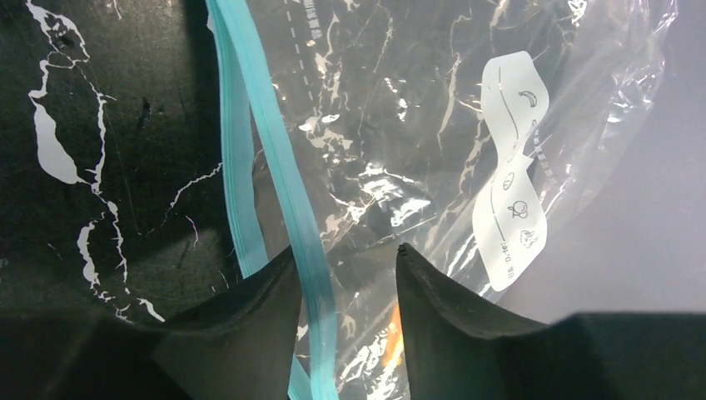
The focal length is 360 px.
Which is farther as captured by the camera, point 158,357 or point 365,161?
point 365,161

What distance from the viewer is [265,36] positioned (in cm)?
14.3

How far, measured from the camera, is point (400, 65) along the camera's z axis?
0.192m

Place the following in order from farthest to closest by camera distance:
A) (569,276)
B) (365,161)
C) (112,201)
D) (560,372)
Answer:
(569,276)
(365,161)
(112,201)
(560,372)

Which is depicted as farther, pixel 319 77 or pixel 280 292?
pixel 319 77

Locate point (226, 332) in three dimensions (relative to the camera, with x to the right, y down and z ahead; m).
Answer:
(-0.022, 0.022, 0.063)

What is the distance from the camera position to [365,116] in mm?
191

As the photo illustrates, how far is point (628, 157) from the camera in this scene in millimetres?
330

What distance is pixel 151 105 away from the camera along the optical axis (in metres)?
0.128

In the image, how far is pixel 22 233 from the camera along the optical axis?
0.119 metres

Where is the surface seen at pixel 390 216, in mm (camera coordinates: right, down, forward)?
(24, 8, 236)

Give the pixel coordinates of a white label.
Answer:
(509, 167)

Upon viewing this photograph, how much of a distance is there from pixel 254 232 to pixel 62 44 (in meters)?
0.098

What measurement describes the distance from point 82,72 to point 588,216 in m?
0.419

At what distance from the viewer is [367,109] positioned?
0.189 m

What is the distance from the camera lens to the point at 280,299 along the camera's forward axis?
10.4cm

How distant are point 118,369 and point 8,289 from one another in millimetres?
125

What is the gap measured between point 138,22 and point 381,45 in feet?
0.351
